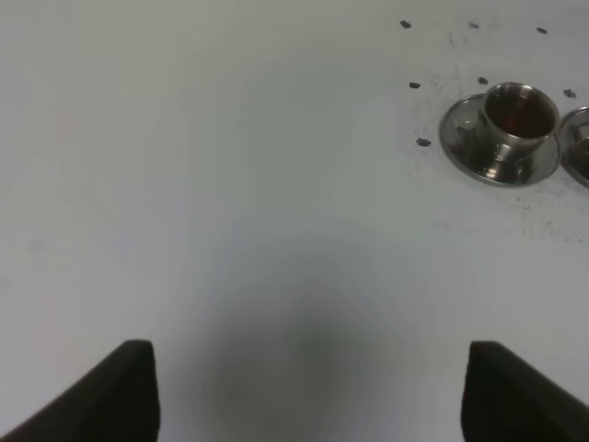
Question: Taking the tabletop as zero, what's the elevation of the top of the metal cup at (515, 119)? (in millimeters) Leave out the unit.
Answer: 40

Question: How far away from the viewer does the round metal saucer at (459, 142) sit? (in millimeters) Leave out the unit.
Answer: 429

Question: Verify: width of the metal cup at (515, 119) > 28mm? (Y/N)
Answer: Y

